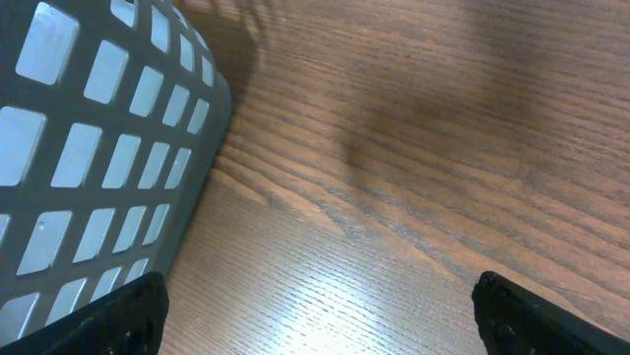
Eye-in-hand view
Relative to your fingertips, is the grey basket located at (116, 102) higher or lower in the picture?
Higher.

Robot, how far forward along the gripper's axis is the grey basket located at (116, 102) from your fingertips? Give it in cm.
5.3 cm.

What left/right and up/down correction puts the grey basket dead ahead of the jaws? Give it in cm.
Left by 7.7 cm and up by 4.4 cm.

